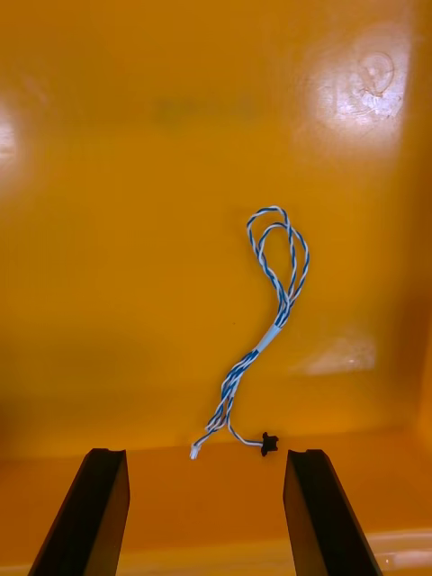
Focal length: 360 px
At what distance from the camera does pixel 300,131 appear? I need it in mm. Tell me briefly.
Measured from the camera, pixel 300,131 is 173 millimetres away.
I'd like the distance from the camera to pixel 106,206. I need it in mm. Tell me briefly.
Pixel 106,206 sits 181 millimetres from the camera.
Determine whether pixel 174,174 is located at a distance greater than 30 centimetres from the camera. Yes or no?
No.
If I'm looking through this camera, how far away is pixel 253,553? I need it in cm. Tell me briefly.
Pixel 253,553 has a depth from the camera of 18.2 centimetres.
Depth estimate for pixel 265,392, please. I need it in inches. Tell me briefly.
Pixel 265,392 lies at roughly 8.9 inches from the camera.
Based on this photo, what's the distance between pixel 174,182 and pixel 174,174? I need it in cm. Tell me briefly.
Measured point to point, pixel 174,182 and pixel 174,174 are 0.4 centimetres apart.
